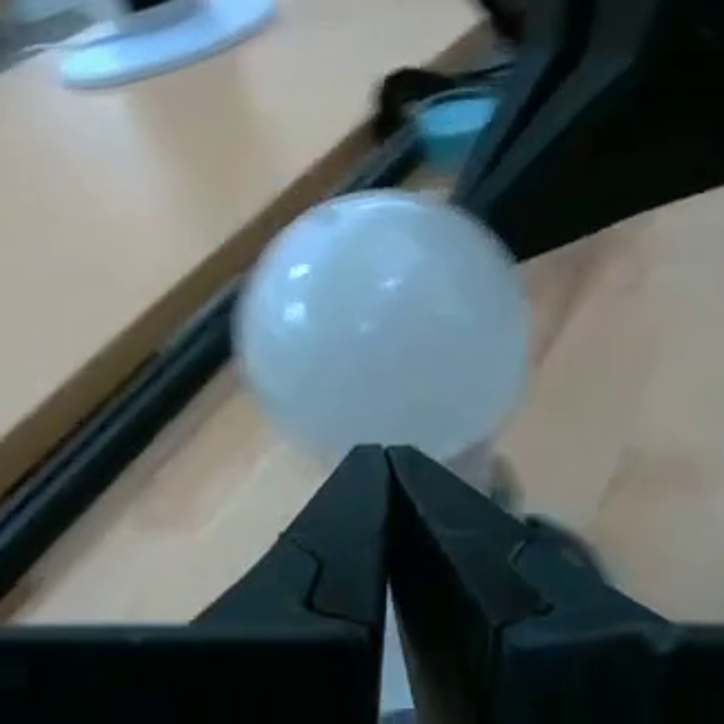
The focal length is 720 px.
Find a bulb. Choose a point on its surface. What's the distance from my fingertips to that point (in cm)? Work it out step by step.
Where the fingertips would meet: pixel (386, 476), depth ≈ 11.0 cm
Bulb: pixel (385, 312), depth ≈ 12.3 cm
Forward = object depth − fingertip depth = 12.3 − 11.0 = 1.3 cm
Right of the fingertips ≈ 0.1 cm
Down from the fingertips ≈ -2.6 cm
Total distance = √(forward² + right² + down²) = √(1.3² + 0.1² + (-2.6)²) = 2.9 cm
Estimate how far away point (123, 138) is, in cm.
68.6
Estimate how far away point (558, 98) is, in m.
0.155
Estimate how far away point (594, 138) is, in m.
0.151
